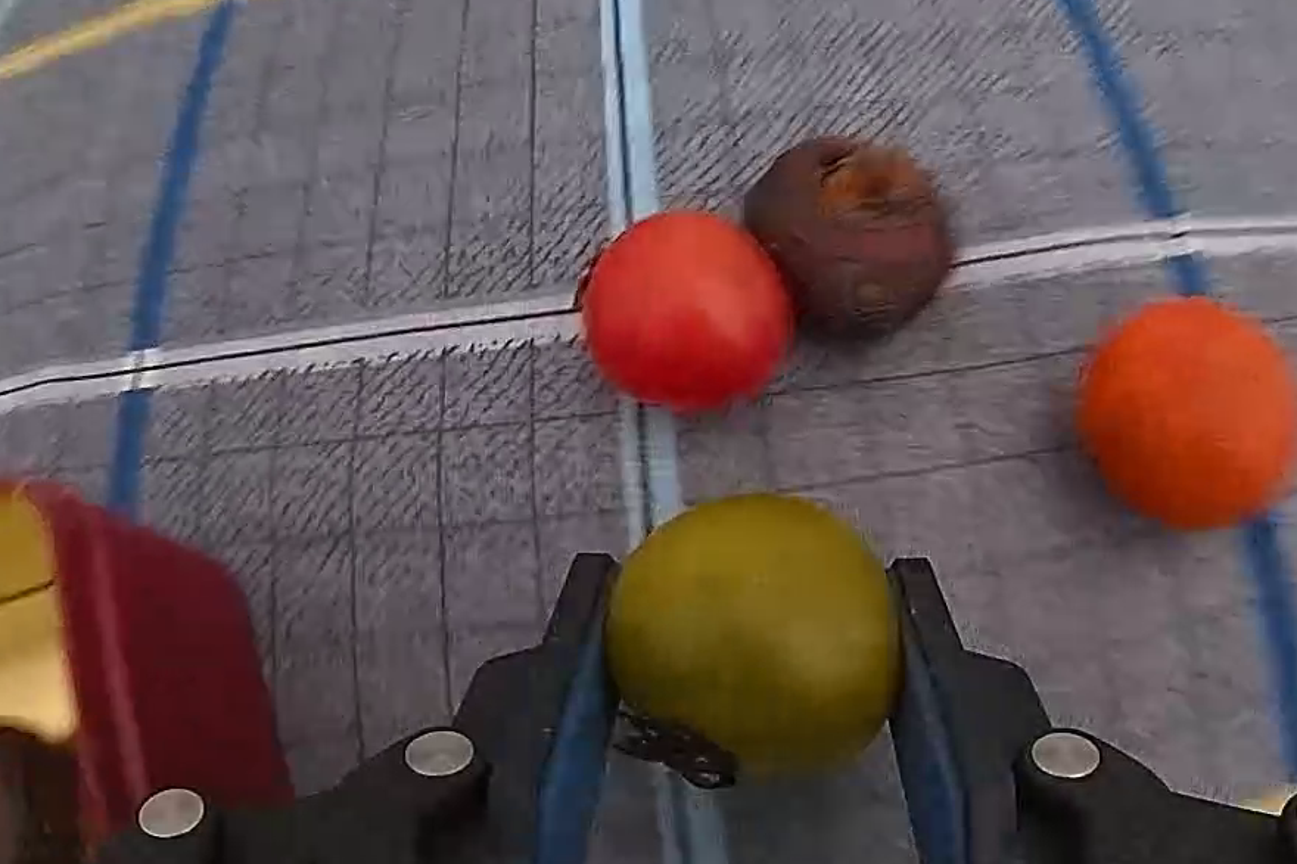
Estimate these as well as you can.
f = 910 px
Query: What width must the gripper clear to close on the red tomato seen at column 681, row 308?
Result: Close to 3.0 cm.
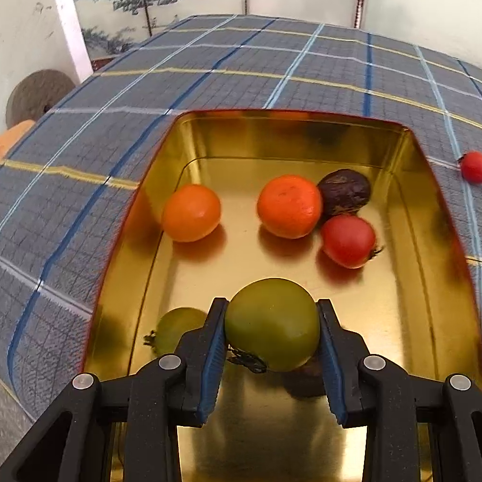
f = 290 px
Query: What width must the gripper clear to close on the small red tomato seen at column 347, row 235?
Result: Close to 3.1 cm.
